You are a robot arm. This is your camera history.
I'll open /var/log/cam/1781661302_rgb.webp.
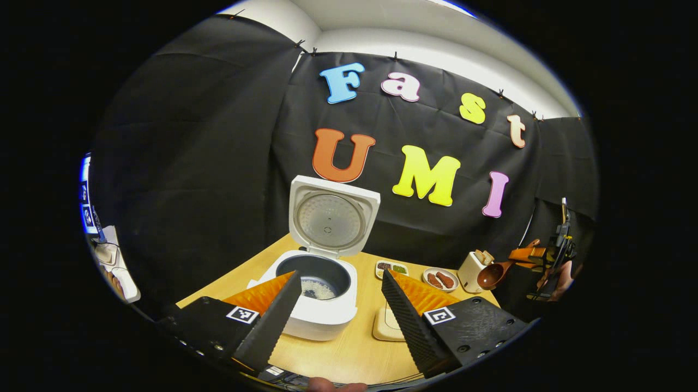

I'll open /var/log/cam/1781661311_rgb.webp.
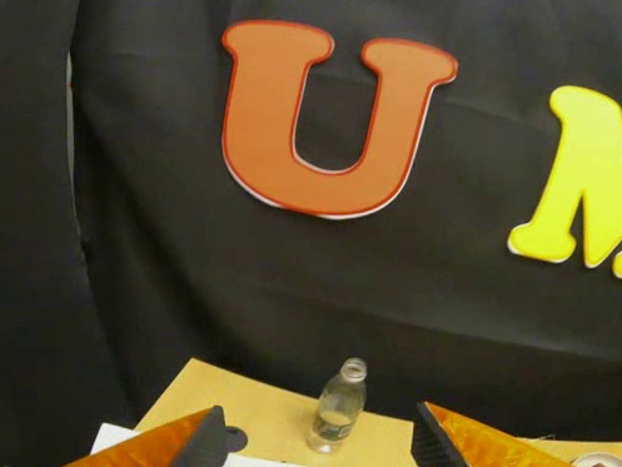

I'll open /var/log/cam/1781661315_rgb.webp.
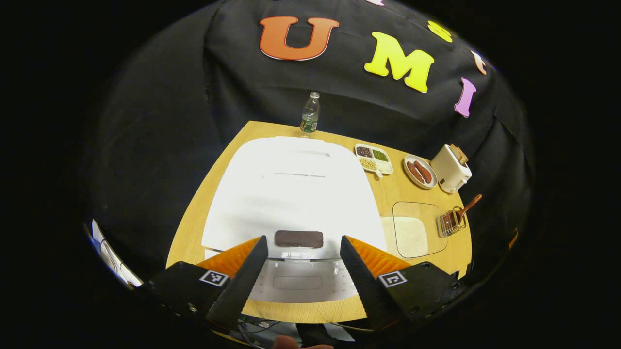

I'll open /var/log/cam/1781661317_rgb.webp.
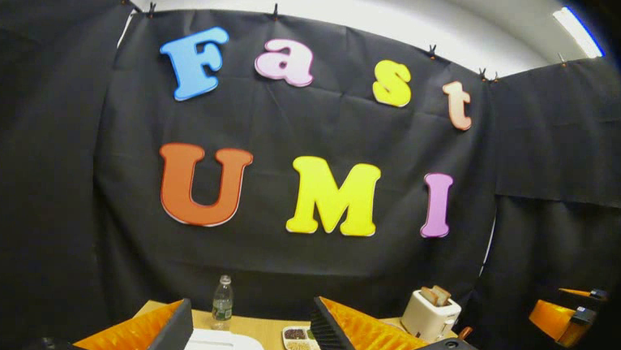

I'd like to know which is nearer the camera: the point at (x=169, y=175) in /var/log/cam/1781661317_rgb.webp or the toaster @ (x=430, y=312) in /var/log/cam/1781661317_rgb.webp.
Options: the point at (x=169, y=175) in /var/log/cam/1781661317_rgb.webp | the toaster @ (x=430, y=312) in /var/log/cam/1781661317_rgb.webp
the toaster @ (x=430, y=312) in /var/log/cam/1781661317_rgb.webp
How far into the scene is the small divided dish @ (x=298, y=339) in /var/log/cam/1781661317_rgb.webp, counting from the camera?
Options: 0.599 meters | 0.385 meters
0.599 meters
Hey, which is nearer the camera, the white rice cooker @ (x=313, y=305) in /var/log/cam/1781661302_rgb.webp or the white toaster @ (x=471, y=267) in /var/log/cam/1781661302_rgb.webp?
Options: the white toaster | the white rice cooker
the white rice cooker
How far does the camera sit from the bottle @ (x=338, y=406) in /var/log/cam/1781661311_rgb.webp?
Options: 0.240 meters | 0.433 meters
0.433 meters
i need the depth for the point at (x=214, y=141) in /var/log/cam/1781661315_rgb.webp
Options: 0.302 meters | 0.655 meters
0.655 meters
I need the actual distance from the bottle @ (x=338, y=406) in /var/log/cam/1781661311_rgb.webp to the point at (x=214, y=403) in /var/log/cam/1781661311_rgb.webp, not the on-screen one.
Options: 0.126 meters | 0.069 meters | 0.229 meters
0.229 meters
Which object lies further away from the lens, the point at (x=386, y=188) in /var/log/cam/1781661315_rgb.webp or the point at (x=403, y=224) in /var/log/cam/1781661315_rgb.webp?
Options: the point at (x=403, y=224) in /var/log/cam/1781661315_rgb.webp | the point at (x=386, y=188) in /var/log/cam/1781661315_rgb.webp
the point at (x=386, y=188) in /var/log/cam/1781661315_rgb.webp
